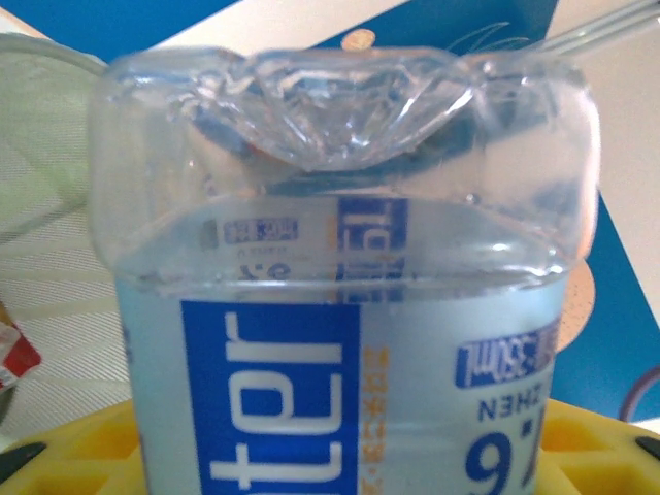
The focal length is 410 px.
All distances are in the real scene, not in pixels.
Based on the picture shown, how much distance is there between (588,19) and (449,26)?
27.9 centimetres

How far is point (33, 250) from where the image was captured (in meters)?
0.377

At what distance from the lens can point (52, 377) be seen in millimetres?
381

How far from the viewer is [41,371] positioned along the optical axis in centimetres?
38.7

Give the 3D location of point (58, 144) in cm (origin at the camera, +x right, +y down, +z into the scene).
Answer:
(-20.4, -7.6, 30.1)

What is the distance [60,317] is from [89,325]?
0.036m

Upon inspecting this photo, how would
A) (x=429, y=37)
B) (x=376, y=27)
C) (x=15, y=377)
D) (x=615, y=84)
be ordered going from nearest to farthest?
(x=15, y=377) → (x=376, y=27) → (x=429, y=37) → (x=615, y=84)

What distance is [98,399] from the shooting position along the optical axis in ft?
1.169

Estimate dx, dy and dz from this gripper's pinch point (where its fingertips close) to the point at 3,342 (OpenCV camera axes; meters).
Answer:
(-0.276, 0.046, 0.243)

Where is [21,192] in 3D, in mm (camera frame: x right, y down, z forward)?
(-256, -45, 332)

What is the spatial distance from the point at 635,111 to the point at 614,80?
66 mm

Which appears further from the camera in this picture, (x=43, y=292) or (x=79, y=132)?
(x=43, y=292)

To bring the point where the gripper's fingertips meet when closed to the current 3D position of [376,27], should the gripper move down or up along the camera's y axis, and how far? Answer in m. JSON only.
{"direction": "up", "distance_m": 0.347}

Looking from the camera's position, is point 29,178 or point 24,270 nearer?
point 29,178

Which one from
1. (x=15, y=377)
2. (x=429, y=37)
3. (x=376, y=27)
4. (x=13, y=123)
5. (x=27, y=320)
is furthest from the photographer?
(x=429, y=37)

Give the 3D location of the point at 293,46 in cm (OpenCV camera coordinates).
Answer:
(-5.2, -27.9, 56.2)

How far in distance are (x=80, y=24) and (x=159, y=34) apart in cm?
8.0

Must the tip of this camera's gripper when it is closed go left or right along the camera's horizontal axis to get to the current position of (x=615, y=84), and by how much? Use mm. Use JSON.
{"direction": "right", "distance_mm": 498}

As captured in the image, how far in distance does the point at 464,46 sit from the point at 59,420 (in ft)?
2.456

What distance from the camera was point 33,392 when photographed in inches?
15.10

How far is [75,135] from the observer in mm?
296

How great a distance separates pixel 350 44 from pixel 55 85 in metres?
0.444

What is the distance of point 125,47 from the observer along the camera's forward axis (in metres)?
0.480

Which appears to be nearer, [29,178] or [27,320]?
[29,178]

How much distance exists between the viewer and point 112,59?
49.0 cm

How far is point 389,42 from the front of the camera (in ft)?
2.005

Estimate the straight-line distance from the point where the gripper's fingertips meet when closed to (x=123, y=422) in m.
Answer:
0.045
